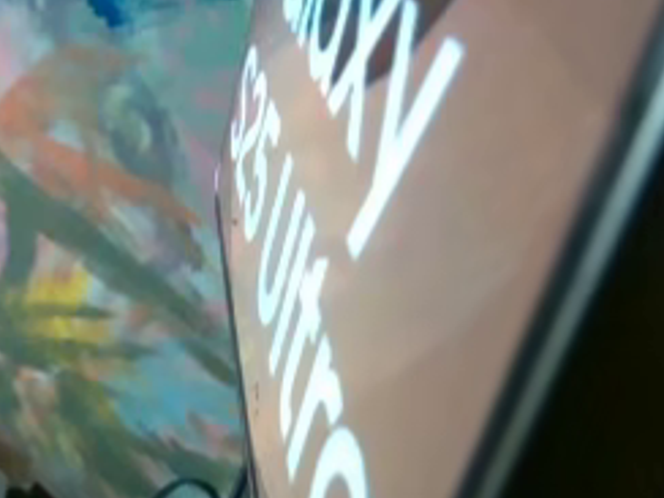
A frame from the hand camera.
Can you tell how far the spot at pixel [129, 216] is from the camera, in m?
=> 1.050 meters
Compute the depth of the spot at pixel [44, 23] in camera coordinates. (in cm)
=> 88.0 centimeters
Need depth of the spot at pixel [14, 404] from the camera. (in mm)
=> 1464 millimeters
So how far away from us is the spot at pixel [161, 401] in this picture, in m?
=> 1.316 meters
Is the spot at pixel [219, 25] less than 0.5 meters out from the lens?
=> nope
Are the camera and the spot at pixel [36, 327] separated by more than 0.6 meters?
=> yep
